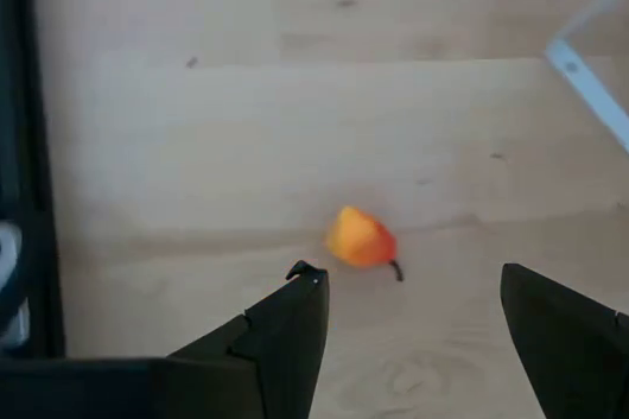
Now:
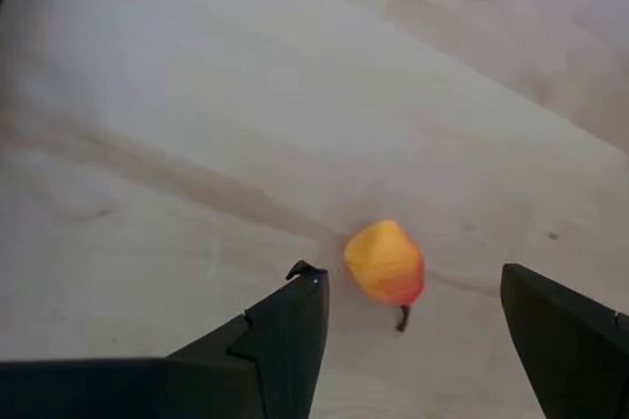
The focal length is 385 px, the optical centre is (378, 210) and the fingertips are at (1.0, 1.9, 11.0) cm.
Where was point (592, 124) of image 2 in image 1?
[491, 51]
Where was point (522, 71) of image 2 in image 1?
[411, 43]
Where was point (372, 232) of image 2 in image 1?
[337, 220]
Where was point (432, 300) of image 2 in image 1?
[415, 248]
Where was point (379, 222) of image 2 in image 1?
[340, 211]
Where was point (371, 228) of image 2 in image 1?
[337, 218]
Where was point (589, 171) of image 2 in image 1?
[506, 90]
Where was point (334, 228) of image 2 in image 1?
[314, 228]
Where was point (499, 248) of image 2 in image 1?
[456, 187]
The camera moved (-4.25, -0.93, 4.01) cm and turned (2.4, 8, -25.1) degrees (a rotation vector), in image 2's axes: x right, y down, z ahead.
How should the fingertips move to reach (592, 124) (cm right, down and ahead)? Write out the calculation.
In image 1: (491, 51)
Lens distortion: small
With the camera's turn undone = (491, 51) rotated by (-2.4, -8, 25.1) degrees = (485, 123)
Shift in x = 485 - 592 = -107 px
Pixels from centre = 485 - 378 = 107 px
Depth = (focal length · move right - pixels from centre · move ahead) / shift = (385 · (-4.25) - 107 · 4.01) / (-107) = (-1636.25 - 429.07) / (-107) = -2065.32 / (-107) = 19.3 cm
Right of the camera ≈ 10.9 cm
Down from the camera ≈ -4.4 cm
Offset = (right, down, depth) - fingertips = (10.9, -4.4, 19.3) - (1.0, 1.9, 11.0) = (9.9, -6.3, 8.3) cm
Would closing now pinch that exact spot? no
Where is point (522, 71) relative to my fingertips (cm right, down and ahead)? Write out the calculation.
In image 1: (411, 43)
Lens distortion: small
With the camera's turn undone = (411, 43) rotated by (-2.4, -8, 25.1) degrees = (421, 81)
Shift in x = 421 - 522 = -101 px
Pixels from centre = 421 - 378 = 43 px
Depth = (focal length · move right - pixels from centre · move ahead) / shift = (385 · (-4.25) - 43 · 4.01) / (-101) = (-1636.25 - 172.43) / (-101) = -1808.68 / (-101) = 17.9 cm
Right of the camera = (x - centre x) · depth / focal length = (522 - 378) · 17.9 / 385 = 6.7 cm
Down from the camera = (y - centre y) · depth / focal length = (71 - 210) · 17.9 / 385 = -6.5 cm
Offset = (right, down, depth) - fingertips = (6.7, -6.5, 17.9) - (1.0, 1.9, 11.0) = (5.7, -8.4, 6.9) cm
Would closing now pinch that exact spot? no
